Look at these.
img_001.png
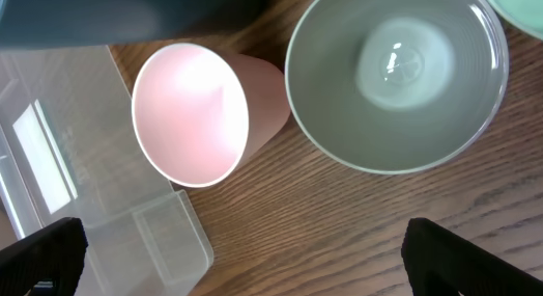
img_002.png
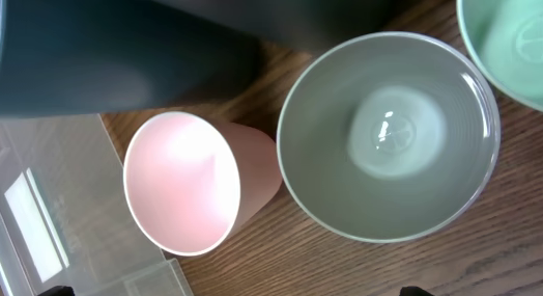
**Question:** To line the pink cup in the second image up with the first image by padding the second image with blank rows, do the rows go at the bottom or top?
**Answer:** bottom

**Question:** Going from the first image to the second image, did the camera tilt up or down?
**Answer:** up

